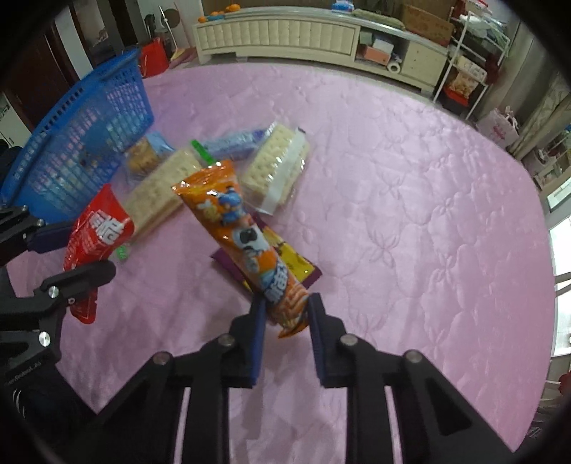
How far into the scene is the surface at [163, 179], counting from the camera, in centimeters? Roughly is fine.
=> 18 cm or so.
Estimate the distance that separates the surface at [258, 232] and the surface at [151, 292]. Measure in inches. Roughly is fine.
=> roughly 5 in
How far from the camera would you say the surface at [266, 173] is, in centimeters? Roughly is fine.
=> The surface at [266, 173] sits about 18 cm away.
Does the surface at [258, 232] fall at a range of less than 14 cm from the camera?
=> Yes
